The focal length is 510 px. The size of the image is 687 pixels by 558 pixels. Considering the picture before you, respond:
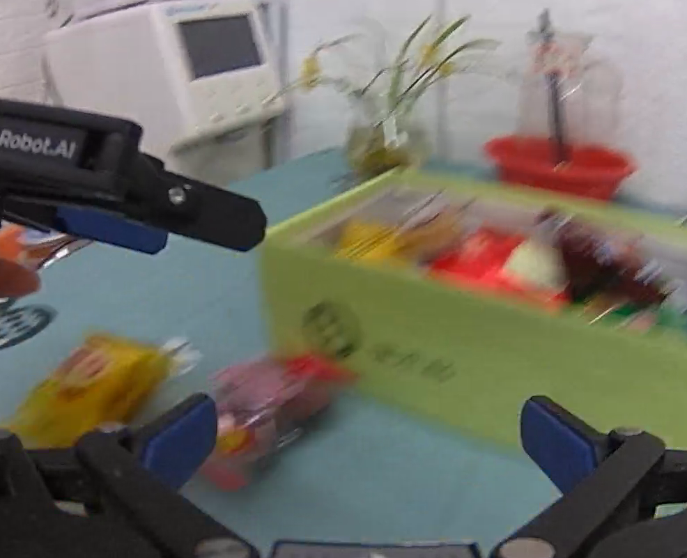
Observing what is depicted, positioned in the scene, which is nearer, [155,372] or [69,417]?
[69,417]

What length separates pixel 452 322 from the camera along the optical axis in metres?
0.236

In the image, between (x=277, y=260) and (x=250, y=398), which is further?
(x=277, y=260)

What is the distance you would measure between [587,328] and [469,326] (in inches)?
2.18

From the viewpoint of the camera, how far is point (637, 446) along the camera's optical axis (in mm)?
81

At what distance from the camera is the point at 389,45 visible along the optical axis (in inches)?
28.95

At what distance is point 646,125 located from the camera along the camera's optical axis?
0.577 meters

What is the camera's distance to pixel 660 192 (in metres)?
0.599

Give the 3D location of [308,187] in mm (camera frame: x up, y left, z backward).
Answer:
(117, 45, -657)

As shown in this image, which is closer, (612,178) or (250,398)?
(250,398)

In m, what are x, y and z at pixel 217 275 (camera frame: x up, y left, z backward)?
(0.003, 0.109, -0.443)

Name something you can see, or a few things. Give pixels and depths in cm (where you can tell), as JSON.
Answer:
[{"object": "lime-green box", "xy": [536, 361], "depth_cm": 21.7}, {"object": "red basket", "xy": [559, 167]}, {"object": "yellow packet", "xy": [93, 386], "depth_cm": 25.0}]

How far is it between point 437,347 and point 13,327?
1.146ft

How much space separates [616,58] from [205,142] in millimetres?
627

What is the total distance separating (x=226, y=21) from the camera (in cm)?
75.9

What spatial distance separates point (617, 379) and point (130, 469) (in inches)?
7.56

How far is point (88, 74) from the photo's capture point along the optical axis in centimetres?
79.0

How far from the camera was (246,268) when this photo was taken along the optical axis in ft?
1.482
